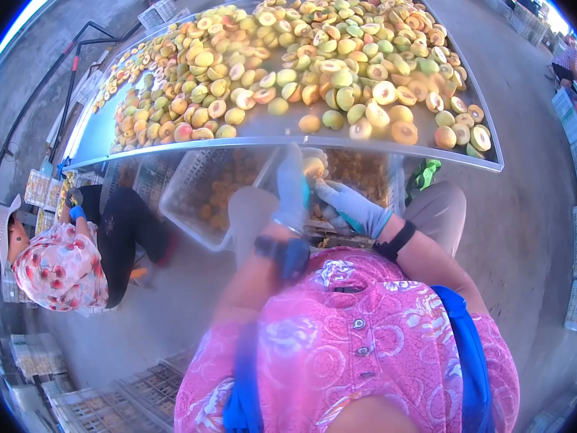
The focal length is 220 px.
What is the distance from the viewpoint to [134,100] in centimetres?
72.5

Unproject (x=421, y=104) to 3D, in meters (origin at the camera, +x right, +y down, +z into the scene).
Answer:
(0.377, -0.322, 0.492)

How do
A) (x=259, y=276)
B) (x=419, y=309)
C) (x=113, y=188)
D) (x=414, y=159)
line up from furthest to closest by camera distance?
(x=113, y=188), (x=414, y=159), (x=259, y=276), (x=419, y=309)

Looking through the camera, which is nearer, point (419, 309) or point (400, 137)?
point (419, 309)

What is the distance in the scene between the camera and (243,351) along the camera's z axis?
0.658 ft

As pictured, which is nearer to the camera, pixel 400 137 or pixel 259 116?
pixel 400 137

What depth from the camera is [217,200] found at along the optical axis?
0.94 metres

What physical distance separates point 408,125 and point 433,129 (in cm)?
9.6

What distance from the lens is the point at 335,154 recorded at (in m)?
0.78

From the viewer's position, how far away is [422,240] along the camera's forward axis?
320 mm

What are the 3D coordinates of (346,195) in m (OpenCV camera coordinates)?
(0.098, -0.036, 0.366)

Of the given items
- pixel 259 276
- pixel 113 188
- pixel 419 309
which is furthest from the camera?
pixel 113 188

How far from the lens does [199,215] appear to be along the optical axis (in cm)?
95.8

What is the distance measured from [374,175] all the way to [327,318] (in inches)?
24.33

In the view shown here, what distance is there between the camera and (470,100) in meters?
0.45

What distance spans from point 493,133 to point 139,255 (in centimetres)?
164.7

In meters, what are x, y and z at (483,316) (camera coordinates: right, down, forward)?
(0.257, 0.130, 0.183)

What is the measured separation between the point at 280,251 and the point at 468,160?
19.17 inches

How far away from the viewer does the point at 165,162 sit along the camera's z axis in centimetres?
103.7

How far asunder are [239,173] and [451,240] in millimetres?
801

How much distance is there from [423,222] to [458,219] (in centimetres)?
9.8

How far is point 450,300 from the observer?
209 mm

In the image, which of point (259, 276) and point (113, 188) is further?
point (113, 188)
